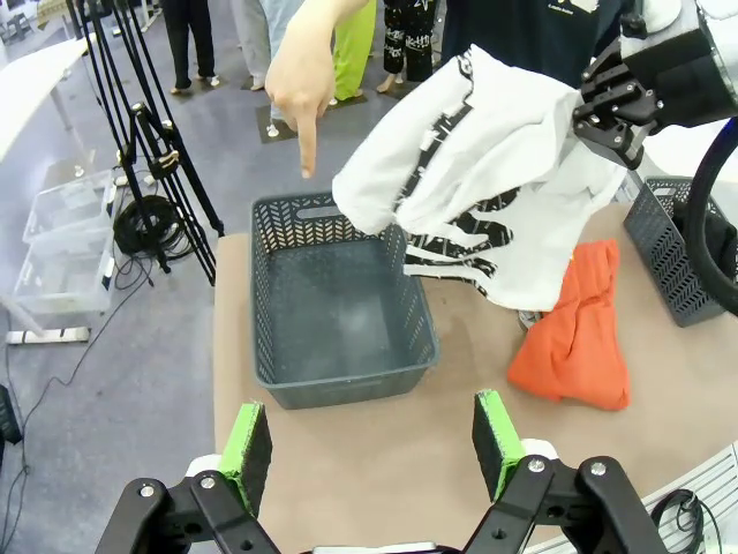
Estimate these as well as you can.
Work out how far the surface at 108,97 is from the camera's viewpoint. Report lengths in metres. 2.423 m from the camera.
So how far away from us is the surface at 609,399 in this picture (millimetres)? The depth is 552 mm.
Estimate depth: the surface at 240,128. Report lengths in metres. 2.311 m, roughly.
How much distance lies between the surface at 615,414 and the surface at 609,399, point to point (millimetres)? Approximately 45 mm.
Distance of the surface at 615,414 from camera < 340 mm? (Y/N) N.
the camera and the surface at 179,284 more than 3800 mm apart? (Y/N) N.
